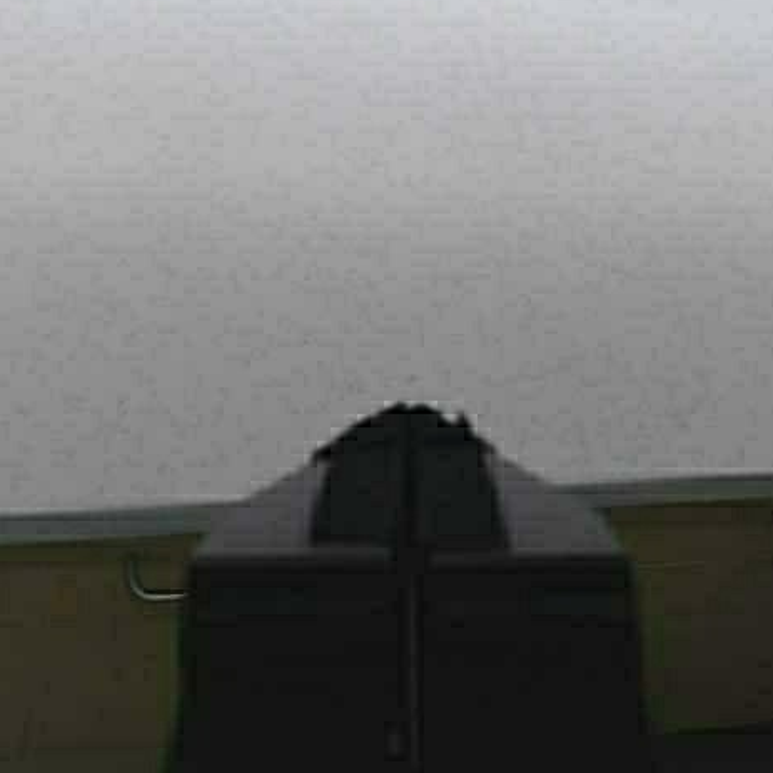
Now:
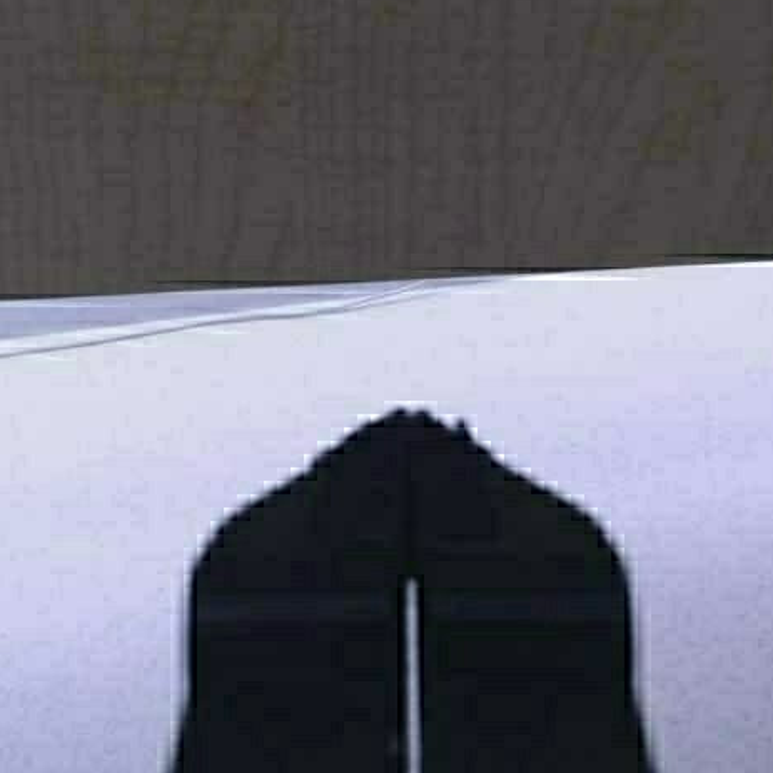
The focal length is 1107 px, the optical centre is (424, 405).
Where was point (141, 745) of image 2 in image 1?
[69, 139]
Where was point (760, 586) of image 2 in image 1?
[679, 148]
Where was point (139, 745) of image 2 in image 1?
[67, 139]
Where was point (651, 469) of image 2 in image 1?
[599, 37]
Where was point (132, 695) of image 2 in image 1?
[66, 94]
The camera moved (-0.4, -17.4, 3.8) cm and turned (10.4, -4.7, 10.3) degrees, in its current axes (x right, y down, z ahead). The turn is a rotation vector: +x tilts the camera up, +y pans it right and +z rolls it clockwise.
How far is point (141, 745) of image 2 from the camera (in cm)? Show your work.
In image 1: (69, 139)
Lens distortion: small
Without the rotation = (69, 139) rotated by (-10.4, 4.7, -10.3) degrees = (151, 404)
Disparity in y = 404 − 745 = -341 px
Pixels from centre = 404 − 405 = -1 px
Depth = (focal length × move down − pixels from centre × move ahead) / disparity = (1107 × (-17.4) − (-1) × 3.8) / (-341) = (-19261.8 − (-3.8)) / (-341) = -19258 / (-341) = 56.5 cm
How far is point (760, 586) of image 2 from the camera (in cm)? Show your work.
In image 1: (679, 148)
Lens distortion: small
Without the rotation = (679, 148) rotated by (-10.4, 4.7, -10.3) degrees = (735, 300)
Disparity in y = 300 − 586 = -286 px
Pixels from centre = 300 − 405 = -105 px
Depth = (focal length × move down − pixels from centre × move ahead) / disparity = (1107 × (-17.4) − (-105) × 3.8) / (-286) = (-19261.8 − (-399)) / (-286) = -18862.8 / (-286) = 66.0 cm
